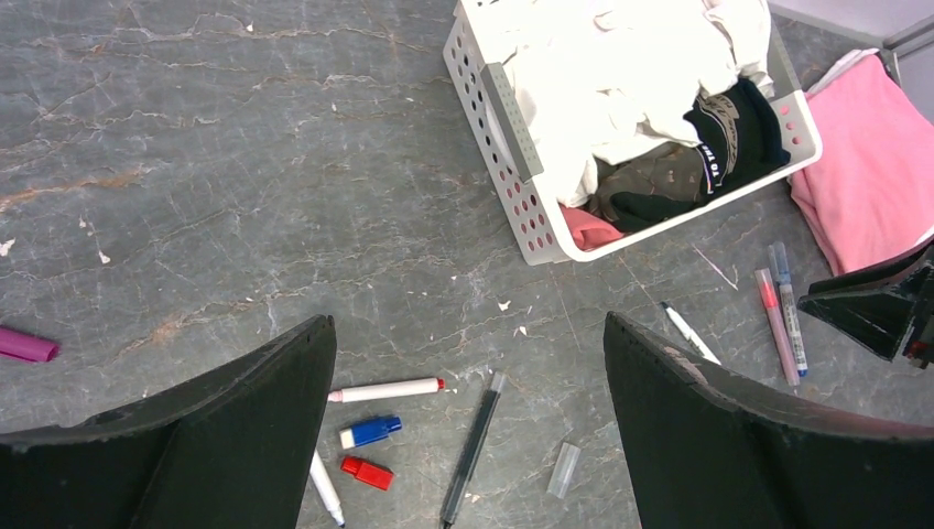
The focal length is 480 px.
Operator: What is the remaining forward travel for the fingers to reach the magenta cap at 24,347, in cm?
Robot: 5.3cm.
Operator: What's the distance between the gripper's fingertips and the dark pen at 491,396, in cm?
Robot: 22.3cm.
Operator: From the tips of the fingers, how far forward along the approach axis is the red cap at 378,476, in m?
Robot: 0.012m.
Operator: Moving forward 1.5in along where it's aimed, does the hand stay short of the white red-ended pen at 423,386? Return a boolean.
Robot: True
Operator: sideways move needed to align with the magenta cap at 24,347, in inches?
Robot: Left by 9.7in.
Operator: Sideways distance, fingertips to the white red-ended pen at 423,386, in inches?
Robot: Left by 1.3in.
